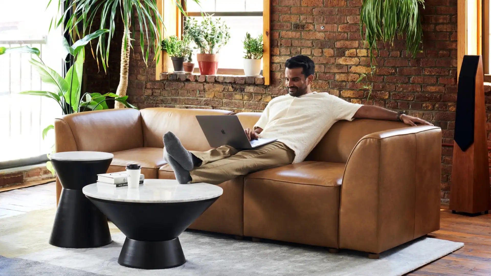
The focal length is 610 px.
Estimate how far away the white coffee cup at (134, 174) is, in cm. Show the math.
Opposite edges: (133, 164), (133, 188)
Real size ≈ 12.5 cm
Size in the image = 188 - 164 = 24 px
Distance from the camera = focal length * real size / size in the image = 610 * 12.5 / 24 = 317.7 cm
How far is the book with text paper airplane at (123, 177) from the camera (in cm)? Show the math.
Opposite edges: (97, 179), (144, 177)
Real size ≈ 24.7 cm
Size in the image = sqrt((144 - 97)^2 + (179 - 177)^2) = 47 px
Distance from the camera = focal length * real size / size in the image = 610 * 24.7 / 47 = 320.6 cm
